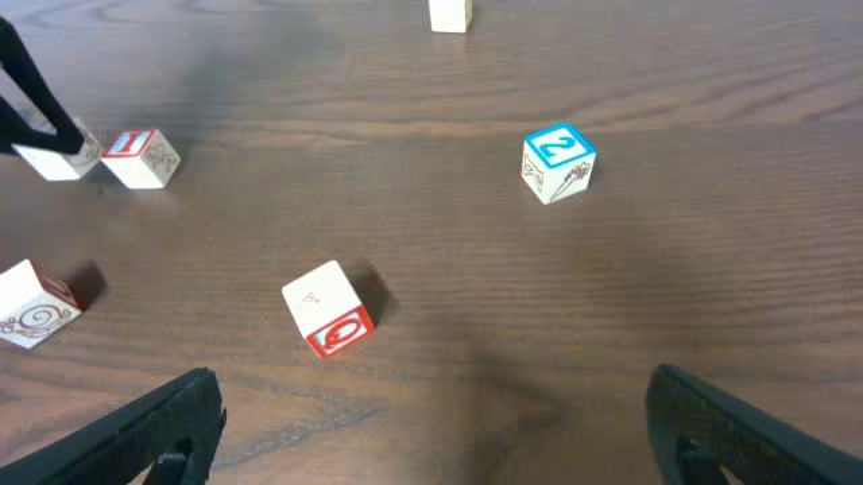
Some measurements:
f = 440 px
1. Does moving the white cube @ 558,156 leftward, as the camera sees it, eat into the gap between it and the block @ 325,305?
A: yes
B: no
A
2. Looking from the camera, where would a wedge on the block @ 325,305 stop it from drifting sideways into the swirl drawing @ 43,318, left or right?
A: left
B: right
A
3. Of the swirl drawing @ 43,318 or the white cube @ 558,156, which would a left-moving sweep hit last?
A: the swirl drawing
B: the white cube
A
